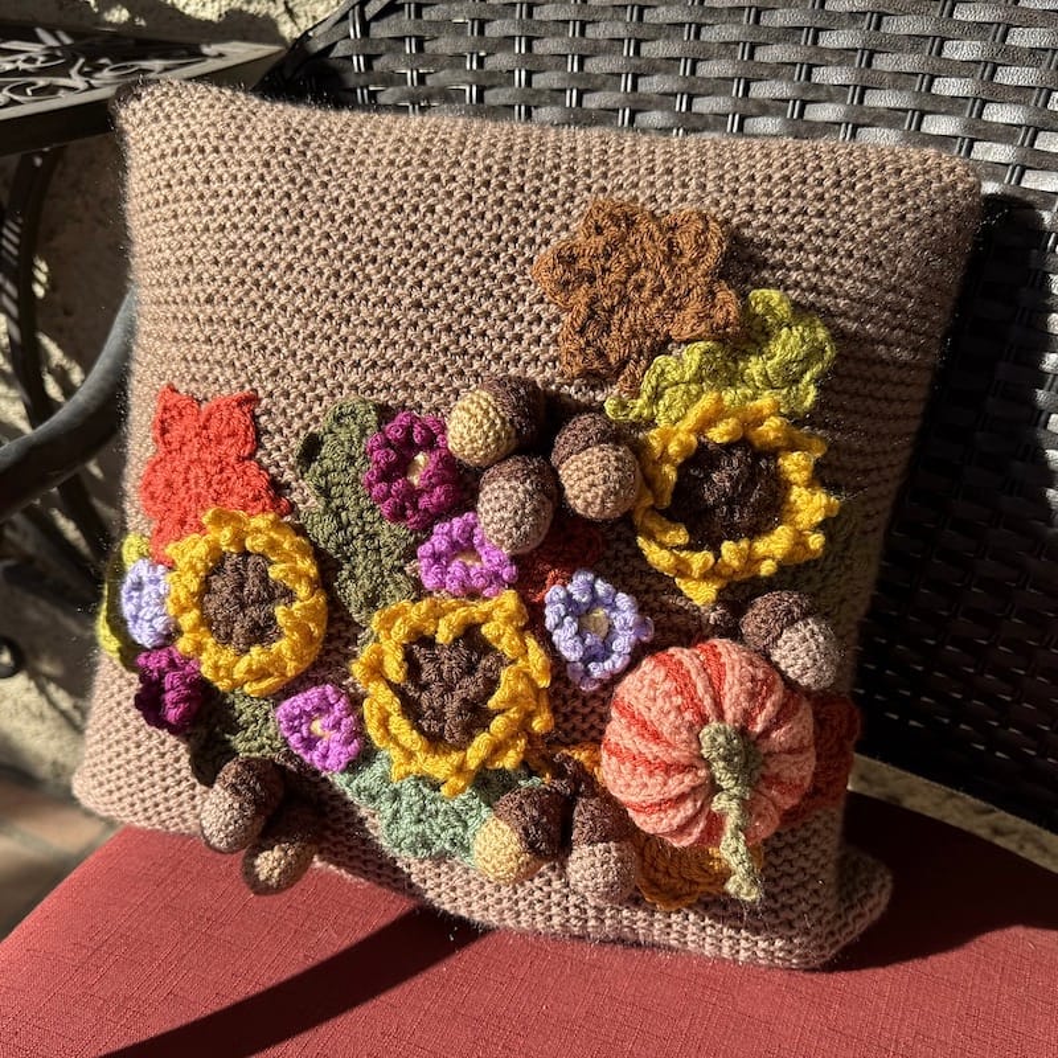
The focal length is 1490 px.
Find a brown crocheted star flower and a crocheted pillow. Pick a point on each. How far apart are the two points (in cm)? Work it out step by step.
Brown crocheted star flower: pixel (636, 287), depth ≈ 70.3 cm
Crocheted pillow: pixel (513, 507), depth ≈ 68.0 cm
Difference across the image ≈ 11.9 cm
Depth difference = 70.3 - 68.0 = 2.3 cm
Straight-line distance = √(difference across the image² + depth difference²) = √(11.9² + 2.3²) = 12.1 cm
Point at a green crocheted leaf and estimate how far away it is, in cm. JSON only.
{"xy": [738, 366], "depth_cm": 70.7}
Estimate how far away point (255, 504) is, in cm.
74.6
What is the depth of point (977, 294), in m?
0.79
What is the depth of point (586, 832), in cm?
72.9
